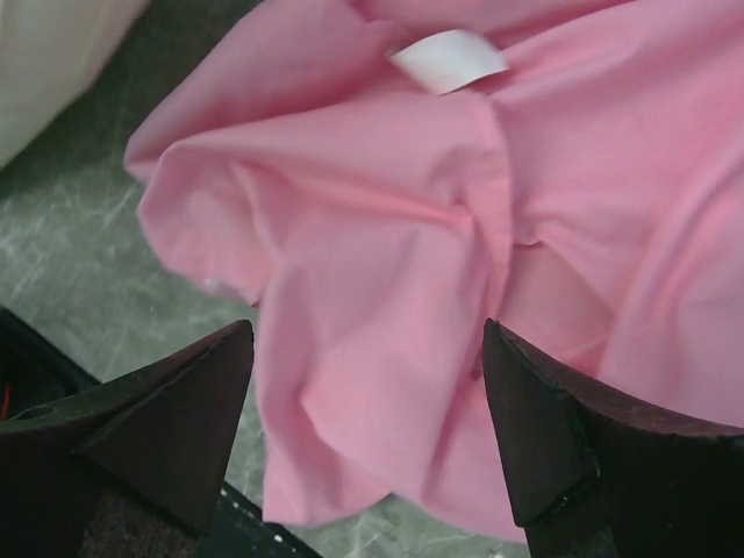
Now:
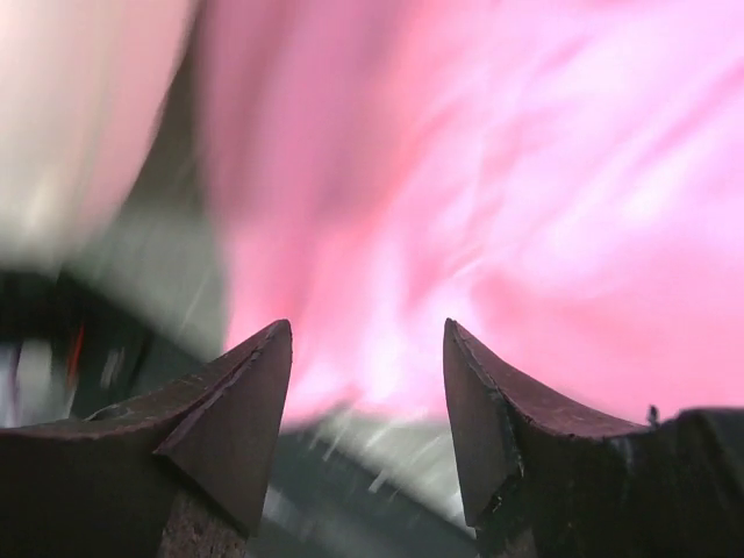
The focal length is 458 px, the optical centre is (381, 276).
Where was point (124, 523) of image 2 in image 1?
on the gripper
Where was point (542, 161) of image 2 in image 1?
hidden
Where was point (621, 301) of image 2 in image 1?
hidden
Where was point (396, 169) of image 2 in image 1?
hidden
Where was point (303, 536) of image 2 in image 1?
out of view
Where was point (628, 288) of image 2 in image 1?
hidden
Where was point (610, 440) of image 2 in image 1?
on the gripper
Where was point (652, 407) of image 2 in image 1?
hidden
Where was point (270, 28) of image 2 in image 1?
hidden
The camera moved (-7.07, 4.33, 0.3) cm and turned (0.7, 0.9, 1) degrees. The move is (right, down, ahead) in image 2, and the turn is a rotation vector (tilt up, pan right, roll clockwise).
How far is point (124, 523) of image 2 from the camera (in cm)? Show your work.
Same point in image 1: it moves with the camera, so can't triangulate
Estimated depth ≈ 6.1 cm
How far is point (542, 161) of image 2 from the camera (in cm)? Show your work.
Same point in image 1: hidden, so can't triangulate
Estimated depth ≈ 26.9 cm
